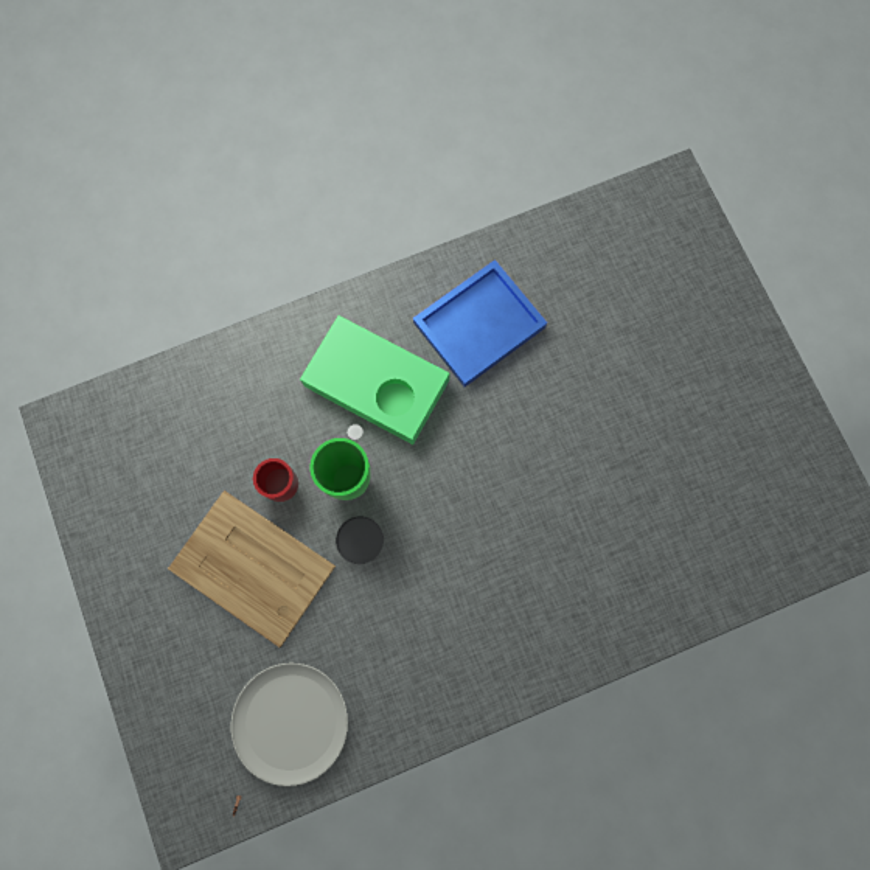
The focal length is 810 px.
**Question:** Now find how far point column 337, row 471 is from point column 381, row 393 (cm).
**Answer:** approx. 11.8 cm

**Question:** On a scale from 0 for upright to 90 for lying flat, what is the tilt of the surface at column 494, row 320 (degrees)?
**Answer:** approx. 90 deg

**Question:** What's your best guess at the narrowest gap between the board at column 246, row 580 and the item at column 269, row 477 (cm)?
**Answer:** approx. 2.4 cm

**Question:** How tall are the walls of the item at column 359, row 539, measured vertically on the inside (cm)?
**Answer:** approx. 0.7 cm

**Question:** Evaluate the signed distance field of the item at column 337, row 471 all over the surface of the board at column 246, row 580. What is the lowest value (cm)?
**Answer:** approx. 7.5 cm

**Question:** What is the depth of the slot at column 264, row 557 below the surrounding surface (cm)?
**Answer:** approx. 0.6 cm

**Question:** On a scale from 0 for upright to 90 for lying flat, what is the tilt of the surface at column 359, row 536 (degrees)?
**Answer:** approx. 90 deg

